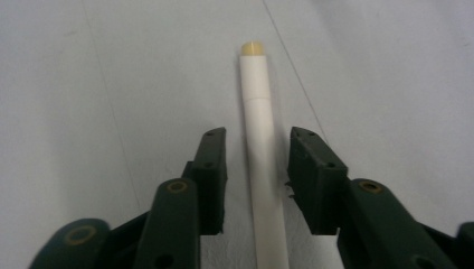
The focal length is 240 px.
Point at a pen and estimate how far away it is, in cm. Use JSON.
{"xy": [261, 163], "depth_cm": 10.6}
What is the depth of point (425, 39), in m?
0.124
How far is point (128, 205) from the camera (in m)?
0.112
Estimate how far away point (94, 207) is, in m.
0.111
